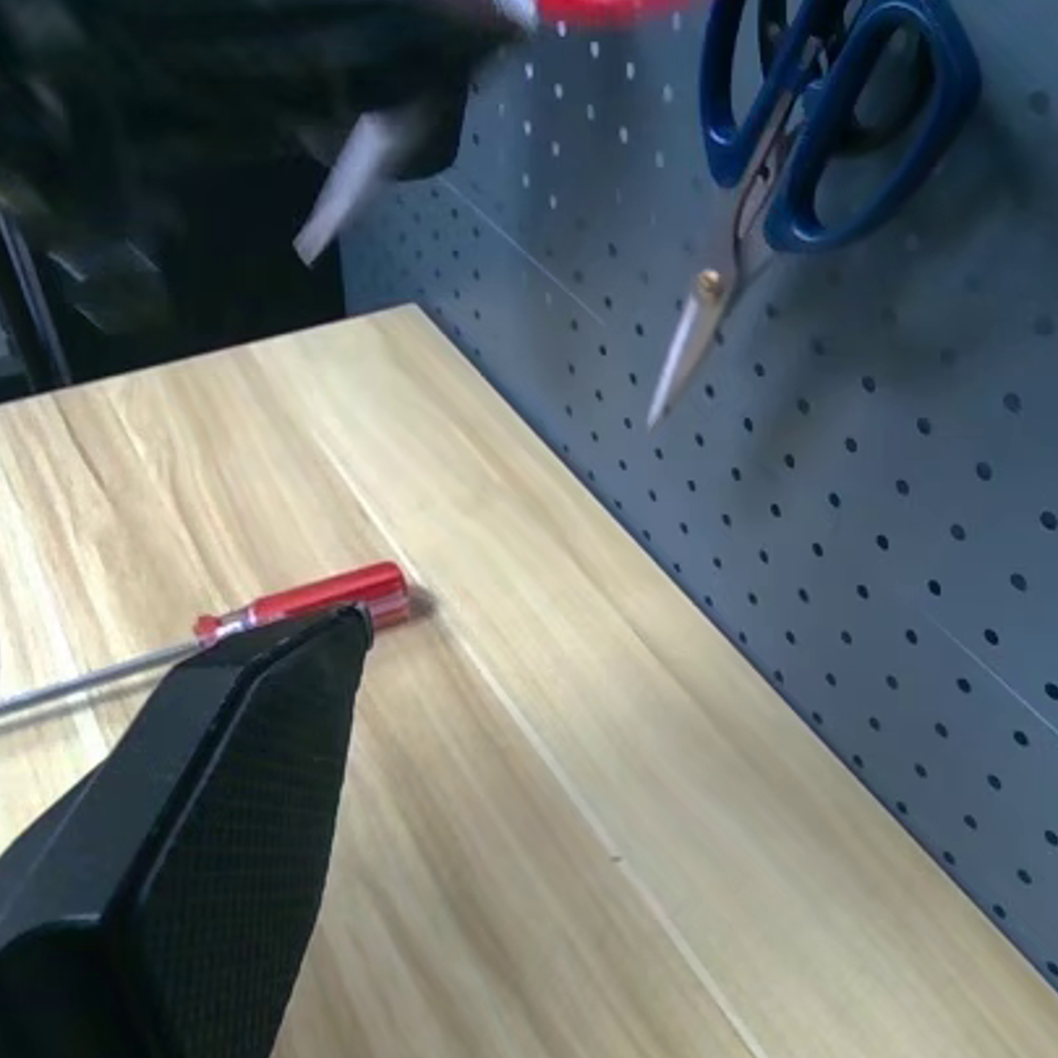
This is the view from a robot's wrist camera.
The distance between the lens and the handle seen at (899, 6) is 249 mm.
The distance between the lens and the screwdriver is 433 mm.
Tip to tip, the handle seen at (899, 6) measures about 77 mm.
